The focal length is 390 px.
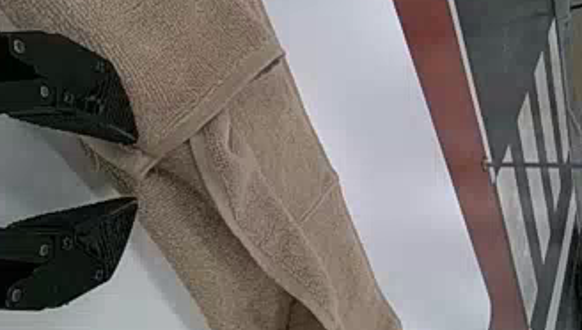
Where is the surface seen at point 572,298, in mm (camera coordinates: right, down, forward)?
(4817, 2308, 6807)

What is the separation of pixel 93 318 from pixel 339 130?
0.835 feet

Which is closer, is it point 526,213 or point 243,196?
point 243,196

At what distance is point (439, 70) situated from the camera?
2590 millimetres

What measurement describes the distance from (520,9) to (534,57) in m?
0.789

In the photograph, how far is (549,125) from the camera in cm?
521.3

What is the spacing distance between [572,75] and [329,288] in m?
7.549

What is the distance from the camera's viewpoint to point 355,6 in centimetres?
38.2

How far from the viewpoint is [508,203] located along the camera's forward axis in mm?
3854

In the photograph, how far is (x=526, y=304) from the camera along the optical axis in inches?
177.04

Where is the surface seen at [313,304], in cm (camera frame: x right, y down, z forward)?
(1.4, 9.2, 25.2)

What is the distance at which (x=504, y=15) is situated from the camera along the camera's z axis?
3.737 m

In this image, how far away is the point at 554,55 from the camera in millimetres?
5435

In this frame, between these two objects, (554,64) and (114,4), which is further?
(554,64)

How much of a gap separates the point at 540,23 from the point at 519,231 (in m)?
2.629

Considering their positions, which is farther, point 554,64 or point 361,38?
point 554,64

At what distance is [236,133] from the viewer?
10.34 inches

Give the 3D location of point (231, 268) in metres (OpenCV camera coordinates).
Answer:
(-0.039, 0.068, 0.250)

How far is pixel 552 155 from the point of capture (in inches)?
213.33

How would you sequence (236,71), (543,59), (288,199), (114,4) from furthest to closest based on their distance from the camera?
(543,59) → (288,199) → (236,71) → (114,4)

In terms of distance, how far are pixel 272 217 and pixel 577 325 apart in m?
9.121

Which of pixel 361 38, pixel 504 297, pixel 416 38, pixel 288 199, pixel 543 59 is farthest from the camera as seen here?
pixel 543 59

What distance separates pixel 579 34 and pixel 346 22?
8.076 m
